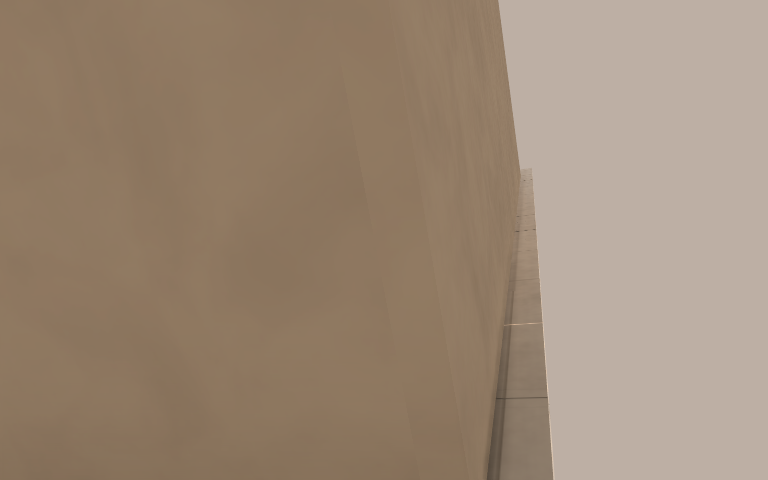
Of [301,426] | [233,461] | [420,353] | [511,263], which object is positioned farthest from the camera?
[511,263]

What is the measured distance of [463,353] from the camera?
87.0 cm

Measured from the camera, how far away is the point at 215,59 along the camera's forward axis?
28.93 inches

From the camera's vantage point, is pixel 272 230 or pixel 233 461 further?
pixel 233 461

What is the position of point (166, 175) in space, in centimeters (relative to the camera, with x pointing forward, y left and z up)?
(80.5, 34.8, 10.3)

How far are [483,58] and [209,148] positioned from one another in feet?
5.494

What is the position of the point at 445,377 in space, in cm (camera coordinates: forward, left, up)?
(75.8, -9.3, -20.7)

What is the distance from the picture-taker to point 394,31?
0.663 metres

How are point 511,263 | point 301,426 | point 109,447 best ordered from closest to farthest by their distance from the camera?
point 301,426 < point 109,447 < point 511,263

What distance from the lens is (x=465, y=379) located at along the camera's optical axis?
2.818 ft

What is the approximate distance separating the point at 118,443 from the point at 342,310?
57.4cm

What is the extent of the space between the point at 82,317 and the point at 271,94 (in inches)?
22.27

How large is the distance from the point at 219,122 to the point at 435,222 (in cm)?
36.0

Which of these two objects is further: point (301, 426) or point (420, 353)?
point (301, 426)

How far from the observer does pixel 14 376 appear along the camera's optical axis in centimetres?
101.5

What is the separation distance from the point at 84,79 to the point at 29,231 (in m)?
0.311

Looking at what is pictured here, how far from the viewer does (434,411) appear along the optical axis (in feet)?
2.549

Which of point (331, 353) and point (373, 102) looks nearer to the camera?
point (373, 102)

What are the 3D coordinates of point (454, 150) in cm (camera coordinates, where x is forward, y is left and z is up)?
(104.7, -14.7, 18.6)

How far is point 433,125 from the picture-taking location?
852mm

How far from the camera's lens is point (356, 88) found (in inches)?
27.14

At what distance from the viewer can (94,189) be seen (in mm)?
850

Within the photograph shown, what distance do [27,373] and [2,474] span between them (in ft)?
0.965
